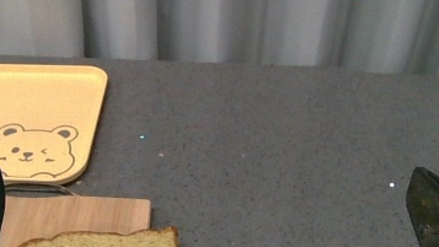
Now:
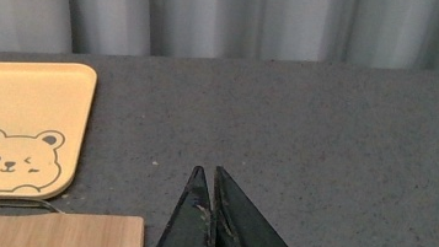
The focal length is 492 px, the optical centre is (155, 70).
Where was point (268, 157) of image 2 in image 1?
[266, 150]
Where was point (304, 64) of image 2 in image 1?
[301, 68]
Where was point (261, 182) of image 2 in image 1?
[259, 172]
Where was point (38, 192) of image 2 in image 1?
[54, 178]
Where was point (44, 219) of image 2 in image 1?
[60, 200]
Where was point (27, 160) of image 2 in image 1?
[44, 151]
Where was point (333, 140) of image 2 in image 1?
[327, 136]
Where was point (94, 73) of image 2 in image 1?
[104, 74]
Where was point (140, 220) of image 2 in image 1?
[148, 202]
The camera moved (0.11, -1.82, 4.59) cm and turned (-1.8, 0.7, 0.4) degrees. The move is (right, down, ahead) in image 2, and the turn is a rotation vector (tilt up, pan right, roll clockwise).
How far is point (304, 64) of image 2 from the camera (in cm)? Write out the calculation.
Same point in image 1: (301, 68)
Lens distortion: small
With the camera's turn undone = (301, 68) rotated by (1.8, -0.7, -0.4) degrees = (295, 52)
Parallax in y = 52 − 64 = -12 px
Pixels from centre = 52 − 70 = -18 px
Depth = (focal length × move down − pixels from centre × move ahead) / parallax = (492 × (-1.82) − (-18) × 4.59) / (-12) = (-895.44 − (-82.62)) / (-12) = -812.82 / (-12) = 67.7 cm
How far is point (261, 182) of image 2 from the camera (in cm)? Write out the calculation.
Same point in image 1: (259, 172)
Lens distortion: small
With the camera's turn undone = (259, 172) rotated by (1.8, -0.7, -0.4) degrees = (253, 155)
Parallax in y = 155 − 182 = -27 px
Pixels from centre = 155 − 70 = 85 px
Depth = (focal length × move down − pixels from centre × move ahead) / parallax = (492 × (-1.82) − 85 × 4.59) / (-27) = (-895.44 − 390.15) / (-27) = -1285.59 / (-27) = 47.6 cm
